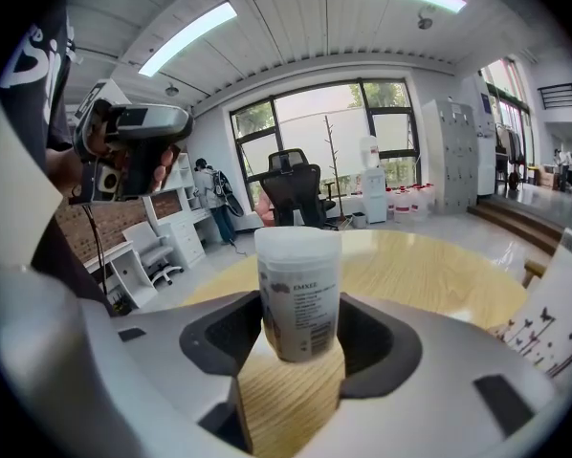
<question>Give a pixel on the cotton swab container, and its distance along the optical axis in metres.</question>
<answer>(x=297, y=290), 0.08 meters</answer>
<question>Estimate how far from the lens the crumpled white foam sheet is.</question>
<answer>I can't see the crumpled white foam sheet here.</answer>
<question>What depth does the camera see point (x=201, y=258) at?</question>
<answer>Maybe 2.22 meters.</answer>
